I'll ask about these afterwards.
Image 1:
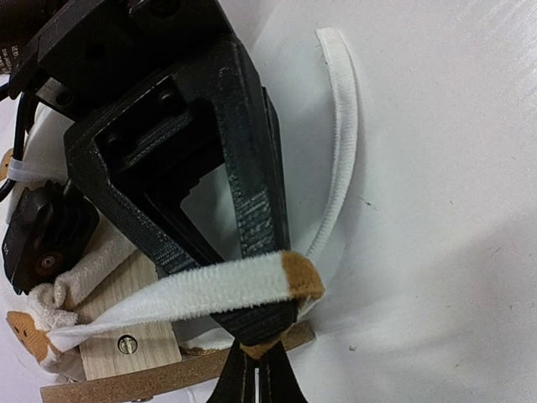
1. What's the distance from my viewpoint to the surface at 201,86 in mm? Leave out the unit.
69
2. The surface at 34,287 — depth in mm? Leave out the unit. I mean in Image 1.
103
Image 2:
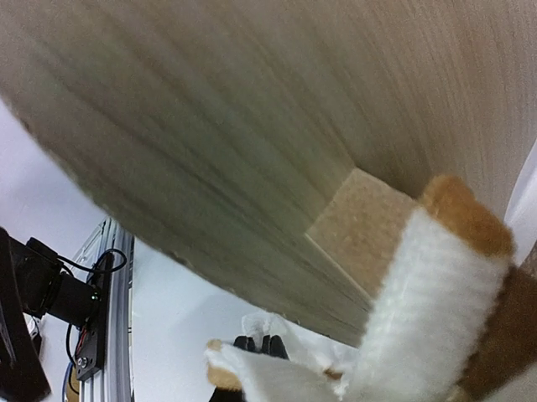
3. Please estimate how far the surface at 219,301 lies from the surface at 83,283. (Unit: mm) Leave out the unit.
225
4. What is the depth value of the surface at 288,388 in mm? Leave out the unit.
62
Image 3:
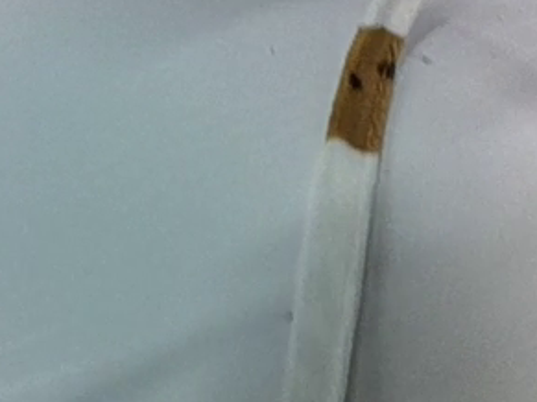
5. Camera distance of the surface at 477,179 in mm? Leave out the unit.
136
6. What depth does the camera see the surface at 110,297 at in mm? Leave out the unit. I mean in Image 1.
126
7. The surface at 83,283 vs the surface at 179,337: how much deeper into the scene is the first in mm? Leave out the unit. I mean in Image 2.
93
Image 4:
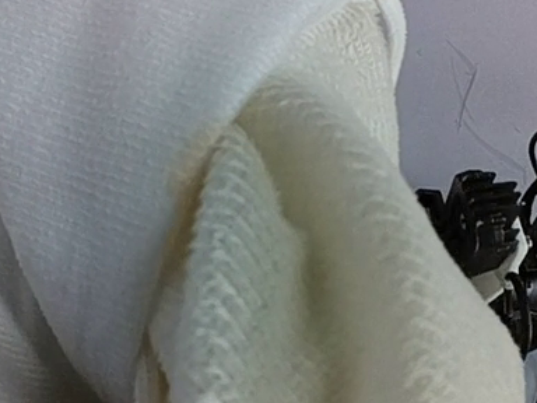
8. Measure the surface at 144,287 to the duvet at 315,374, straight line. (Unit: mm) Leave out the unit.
25
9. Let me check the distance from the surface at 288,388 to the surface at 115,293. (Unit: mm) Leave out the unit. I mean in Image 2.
349
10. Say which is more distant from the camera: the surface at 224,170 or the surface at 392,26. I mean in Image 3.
surface at 392,26
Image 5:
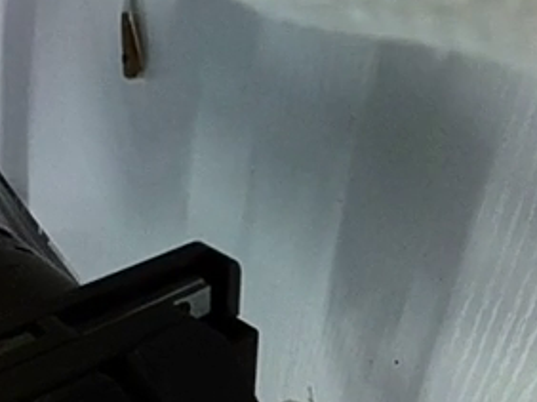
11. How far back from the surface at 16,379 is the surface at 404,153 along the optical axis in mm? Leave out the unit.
88
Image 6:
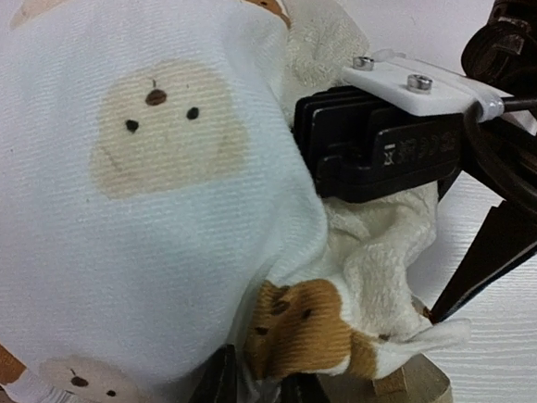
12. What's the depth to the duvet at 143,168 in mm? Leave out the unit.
66
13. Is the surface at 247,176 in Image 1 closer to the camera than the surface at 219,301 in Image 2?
yes
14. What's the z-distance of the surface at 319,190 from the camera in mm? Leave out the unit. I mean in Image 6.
82
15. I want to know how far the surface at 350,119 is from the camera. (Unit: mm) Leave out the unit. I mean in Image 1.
119
